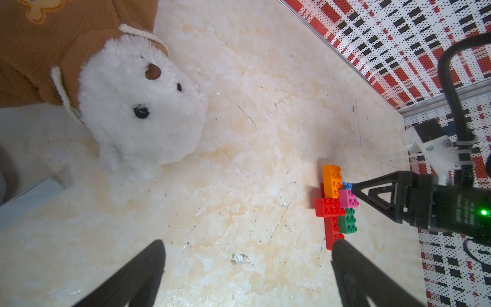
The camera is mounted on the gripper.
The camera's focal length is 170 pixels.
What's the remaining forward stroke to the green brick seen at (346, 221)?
180 millimetres

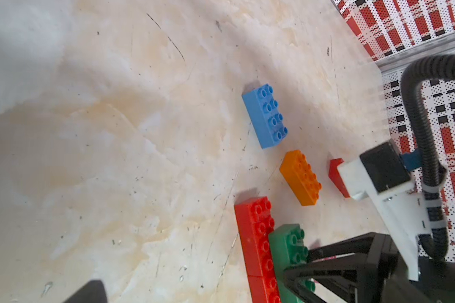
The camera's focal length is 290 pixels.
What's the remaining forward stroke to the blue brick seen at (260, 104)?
236 millimetres

